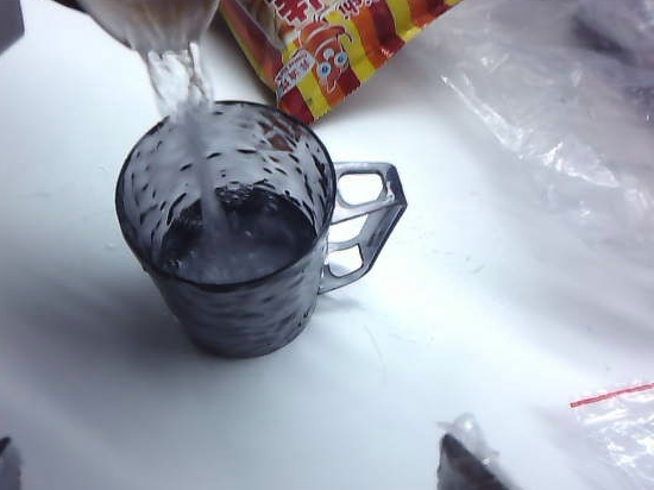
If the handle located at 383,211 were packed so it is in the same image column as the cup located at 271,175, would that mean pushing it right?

No

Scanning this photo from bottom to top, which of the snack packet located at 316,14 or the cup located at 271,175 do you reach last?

The snack packet

